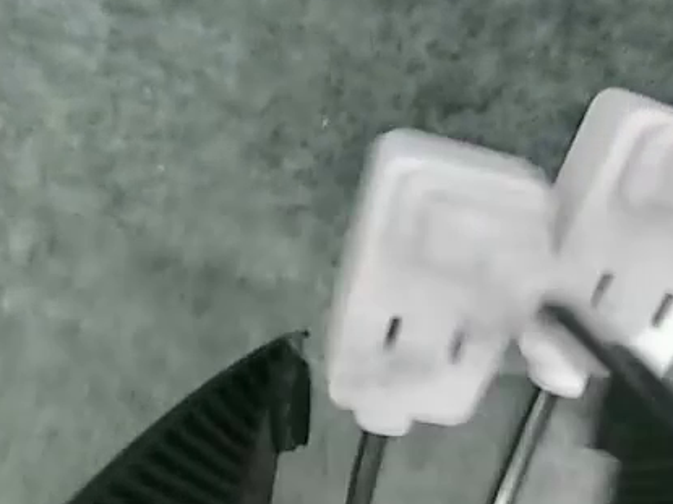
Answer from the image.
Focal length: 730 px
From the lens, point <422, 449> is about 16.6 cm away.
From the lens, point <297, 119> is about 13.3 cm away.
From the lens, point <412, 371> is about 13.6 cm away.
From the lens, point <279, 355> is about 11.6 cm away.
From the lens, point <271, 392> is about 11.1 cm away.
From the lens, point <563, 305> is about 12.7 cm away.
